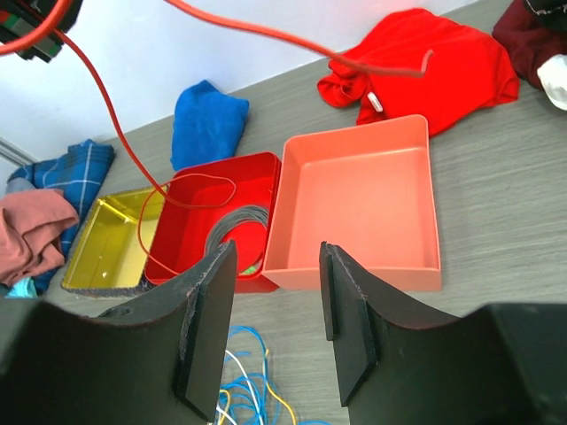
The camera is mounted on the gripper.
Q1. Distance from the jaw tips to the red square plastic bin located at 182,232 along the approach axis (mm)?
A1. 241 mm.

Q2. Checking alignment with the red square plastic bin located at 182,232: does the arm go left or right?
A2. Left.

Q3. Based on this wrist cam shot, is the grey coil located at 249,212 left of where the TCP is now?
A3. Yes.

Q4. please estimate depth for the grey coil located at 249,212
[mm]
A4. 508 mm.

